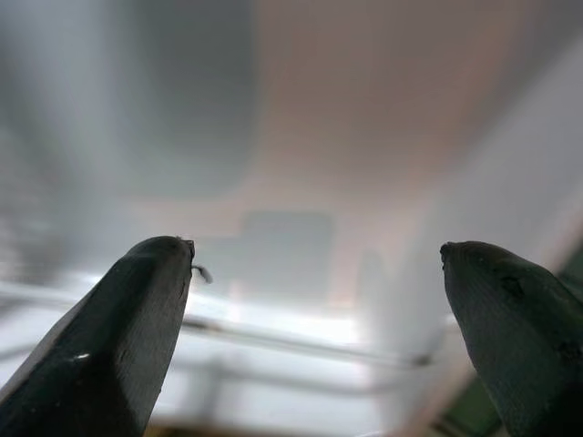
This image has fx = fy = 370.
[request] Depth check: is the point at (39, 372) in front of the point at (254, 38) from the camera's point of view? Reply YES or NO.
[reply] YES
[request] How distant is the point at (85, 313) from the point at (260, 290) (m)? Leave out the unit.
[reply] 0.133
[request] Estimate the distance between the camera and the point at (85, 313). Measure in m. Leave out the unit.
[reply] 0.063
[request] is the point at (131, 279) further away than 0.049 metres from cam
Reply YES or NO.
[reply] YES
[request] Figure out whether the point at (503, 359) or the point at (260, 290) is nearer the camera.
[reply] point at (503, 359)
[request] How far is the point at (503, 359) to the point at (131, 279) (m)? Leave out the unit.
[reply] 0.075
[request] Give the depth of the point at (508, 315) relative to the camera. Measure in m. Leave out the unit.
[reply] 0.071
